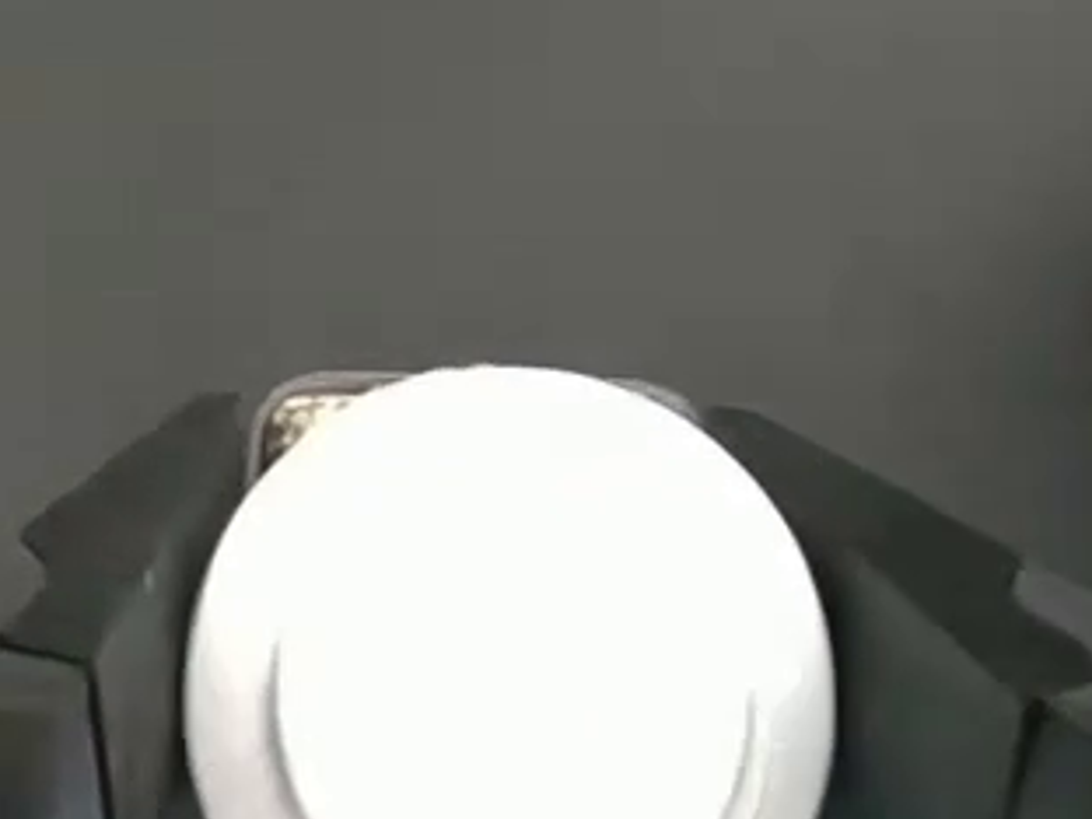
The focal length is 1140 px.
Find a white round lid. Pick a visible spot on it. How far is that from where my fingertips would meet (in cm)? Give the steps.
Where the fingertips would meet: pixel (495, 448), depth ~ 10.9 cm
White round lid: pixel (509, 656), depth ~ 7.1 cm
Forward = object depth - fingertip depth = 7.1 - 10.9 = -3.8 cm
Right of the fingertips ~ -0.3 cm
Down from the fingertips ~ 0.7 cm
Straight-line distance = sqrt(forward**2 + right**2 + down**2) = sqrt((-3.8)**2 + (-0.3)**2 + 0.7**2) = 3.9 cm
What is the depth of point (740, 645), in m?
0.072
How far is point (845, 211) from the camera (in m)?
0.182
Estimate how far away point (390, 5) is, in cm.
19.2
